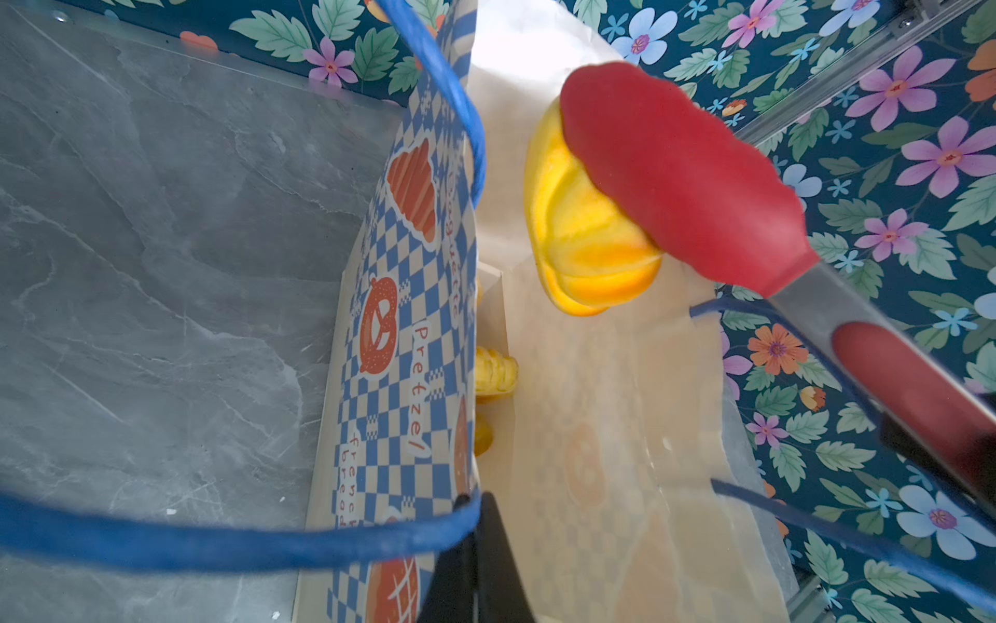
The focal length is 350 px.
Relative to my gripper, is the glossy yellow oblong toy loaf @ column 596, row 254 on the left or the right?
Right.

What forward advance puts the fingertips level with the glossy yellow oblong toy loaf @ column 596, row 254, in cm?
Roughly 8.0 cm.

